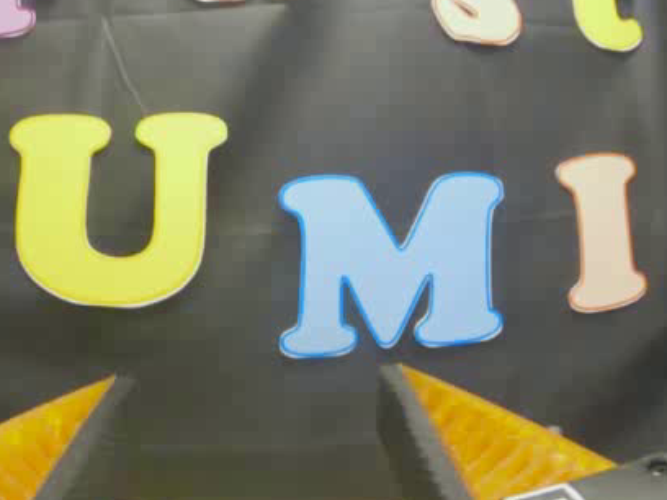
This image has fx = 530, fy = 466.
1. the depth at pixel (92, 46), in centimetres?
It's 75.0 centimetres away.
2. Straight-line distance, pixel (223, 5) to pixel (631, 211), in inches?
About 34.5 inches.
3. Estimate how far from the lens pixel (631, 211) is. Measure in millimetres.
I'd estimate 887 millimetres.
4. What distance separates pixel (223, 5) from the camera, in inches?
Close to 31.3 inches.
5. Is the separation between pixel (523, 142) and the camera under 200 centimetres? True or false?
True.
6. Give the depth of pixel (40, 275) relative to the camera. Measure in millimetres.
716 millimetres or so.
